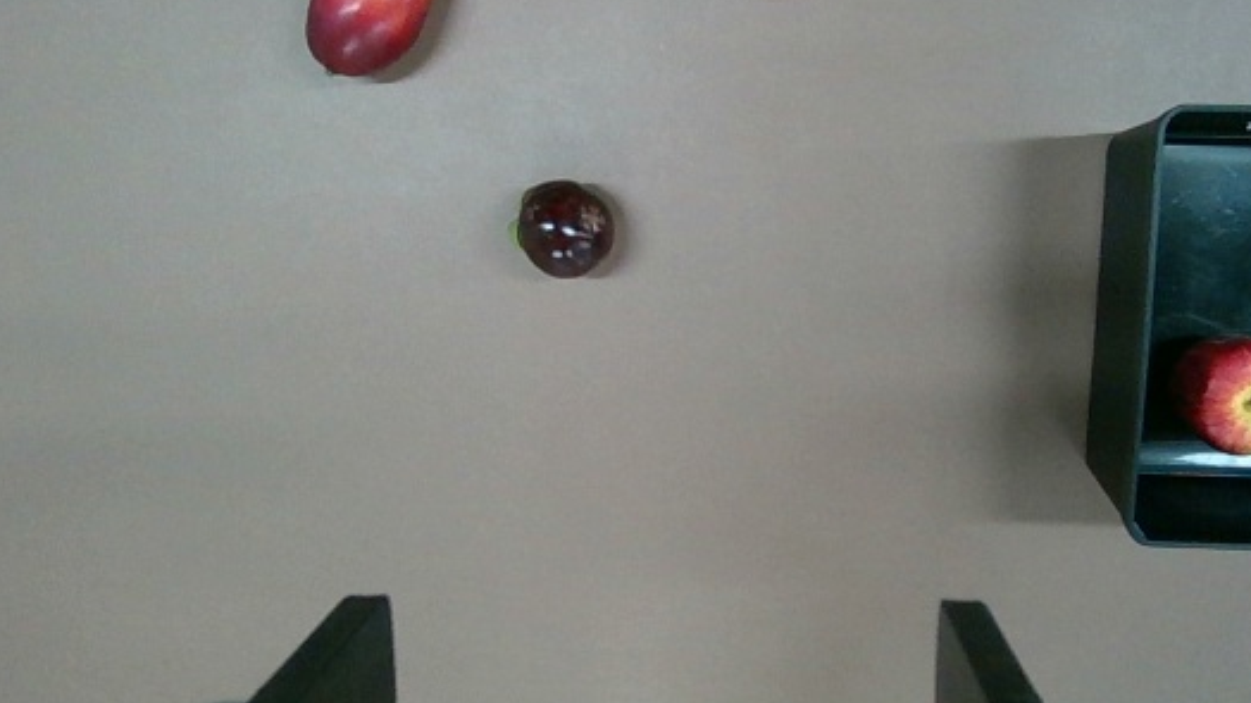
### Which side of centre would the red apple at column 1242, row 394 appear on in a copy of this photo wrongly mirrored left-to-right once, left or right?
left

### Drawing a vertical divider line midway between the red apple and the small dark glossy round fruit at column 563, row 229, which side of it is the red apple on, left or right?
right

